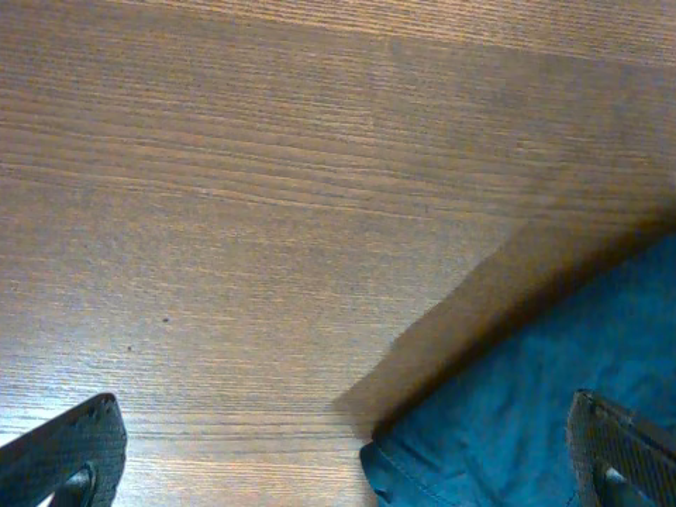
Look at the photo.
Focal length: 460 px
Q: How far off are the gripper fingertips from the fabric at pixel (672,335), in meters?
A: 0.252 m
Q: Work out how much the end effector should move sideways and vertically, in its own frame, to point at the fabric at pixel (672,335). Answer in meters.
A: 0.187 m to the right, 0.086 m down
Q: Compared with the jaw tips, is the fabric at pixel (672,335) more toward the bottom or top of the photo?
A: top
